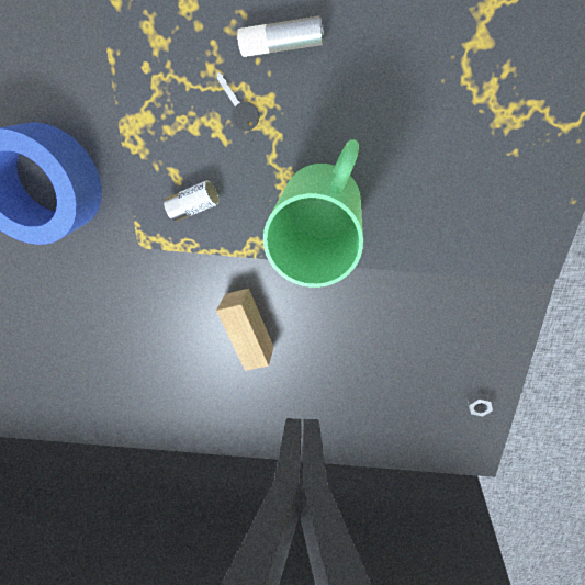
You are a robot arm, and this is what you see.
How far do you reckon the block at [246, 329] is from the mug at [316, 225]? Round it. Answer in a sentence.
Measured point to point, the block at [246, 329] and the mug at [316, 225] are 14cm apart.
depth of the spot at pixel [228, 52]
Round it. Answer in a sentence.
Relative to the camera, the spot at pixel [228, 52] sits at a depth of 37cm.
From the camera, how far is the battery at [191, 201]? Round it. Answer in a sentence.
The battery at [191, 201] sits 41cm from the camera.
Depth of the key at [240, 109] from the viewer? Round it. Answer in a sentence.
The range from the camera to the key at [240, 109] is 39cm.
